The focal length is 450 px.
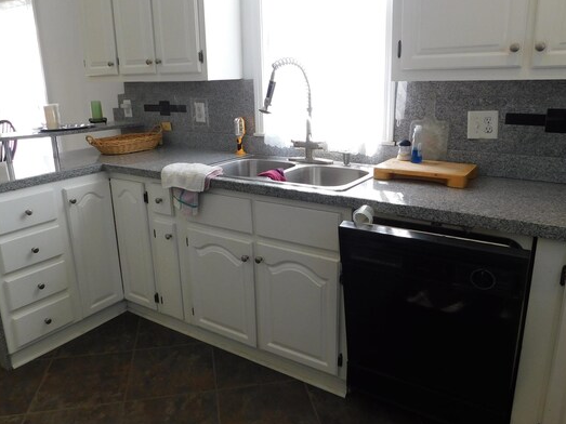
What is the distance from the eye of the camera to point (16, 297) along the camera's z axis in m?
2.05

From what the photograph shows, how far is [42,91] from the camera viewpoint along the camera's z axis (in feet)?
12.2

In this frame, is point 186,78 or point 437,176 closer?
point 437,176

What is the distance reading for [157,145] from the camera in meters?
2.79

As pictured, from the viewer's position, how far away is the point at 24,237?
203 centimetres

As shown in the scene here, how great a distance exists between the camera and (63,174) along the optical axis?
213 cm

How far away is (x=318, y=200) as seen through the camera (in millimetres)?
1664

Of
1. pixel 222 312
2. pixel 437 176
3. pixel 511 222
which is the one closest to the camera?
pixel 511 222

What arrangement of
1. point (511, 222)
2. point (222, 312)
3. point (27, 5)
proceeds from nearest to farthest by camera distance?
point (511, 222)
point (222, 312)
point (27, 5)

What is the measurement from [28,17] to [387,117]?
3.26 metres

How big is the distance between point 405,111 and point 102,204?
5.21 ft

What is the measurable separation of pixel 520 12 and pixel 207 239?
4.82 ft

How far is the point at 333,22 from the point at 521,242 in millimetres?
1292

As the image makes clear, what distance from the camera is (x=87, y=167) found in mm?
2242

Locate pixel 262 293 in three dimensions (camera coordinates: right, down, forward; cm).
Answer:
(-9, 35, 194)

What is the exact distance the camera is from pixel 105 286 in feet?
7.96

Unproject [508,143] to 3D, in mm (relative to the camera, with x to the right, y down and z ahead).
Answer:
(888, -271, 1784)

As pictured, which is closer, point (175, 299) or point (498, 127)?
point (498, 127)

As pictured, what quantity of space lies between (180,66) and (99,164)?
26.0 inches

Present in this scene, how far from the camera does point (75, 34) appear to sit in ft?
10.7

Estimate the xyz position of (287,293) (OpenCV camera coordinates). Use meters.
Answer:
(0.02, 0.34, 1.86)

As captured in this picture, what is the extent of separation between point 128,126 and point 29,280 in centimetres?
122

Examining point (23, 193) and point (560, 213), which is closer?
point (560, 213)
